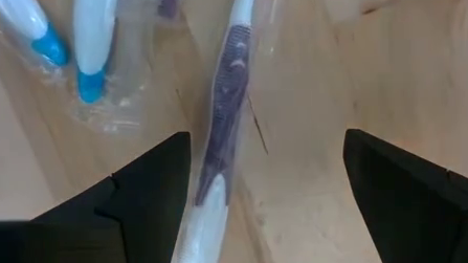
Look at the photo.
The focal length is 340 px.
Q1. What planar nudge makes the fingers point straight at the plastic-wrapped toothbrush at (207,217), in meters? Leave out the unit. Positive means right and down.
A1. -0.023, 0.028

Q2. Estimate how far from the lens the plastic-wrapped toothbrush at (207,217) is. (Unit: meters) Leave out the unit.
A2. 0.120

